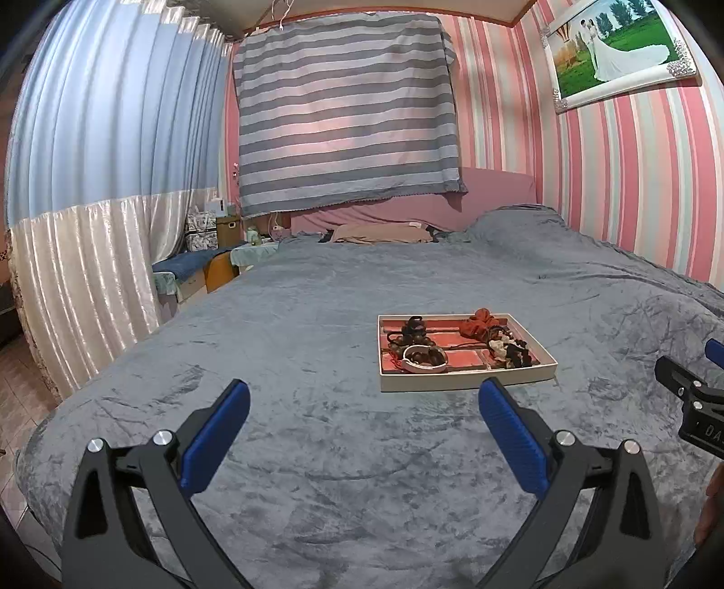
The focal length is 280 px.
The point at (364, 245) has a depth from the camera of 166.4 centimetres.
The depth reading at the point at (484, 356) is 51.9 centimetres.
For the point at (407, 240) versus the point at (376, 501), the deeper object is the point at (407, 240).
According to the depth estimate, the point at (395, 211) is 200.8 centimetres from the camera.
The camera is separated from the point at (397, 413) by 38.2 centimetres.
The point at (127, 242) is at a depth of 115.9 centimetres.
